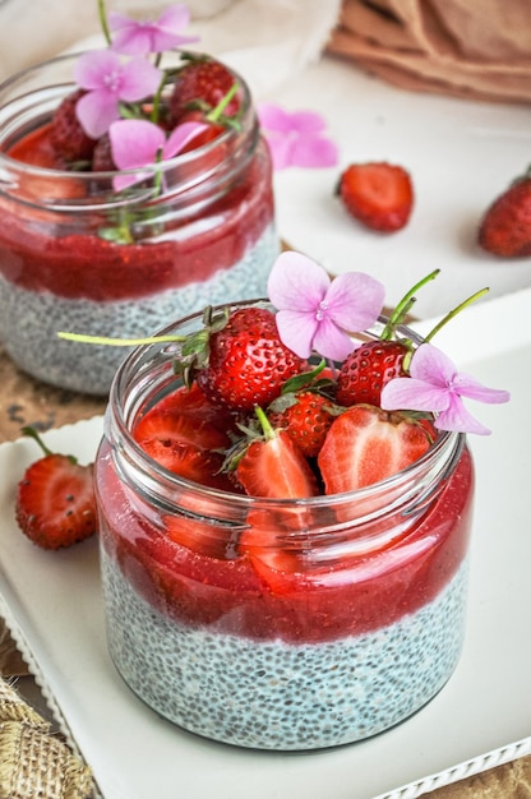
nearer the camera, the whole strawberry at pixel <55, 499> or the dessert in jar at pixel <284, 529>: dessert in jar
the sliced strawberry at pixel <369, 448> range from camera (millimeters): 403
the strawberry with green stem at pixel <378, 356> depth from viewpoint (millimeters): 415
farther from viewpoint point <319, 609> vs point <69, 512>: point <69, 512>
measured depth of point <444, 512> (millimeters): 417
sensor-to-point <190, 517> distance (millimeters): 405
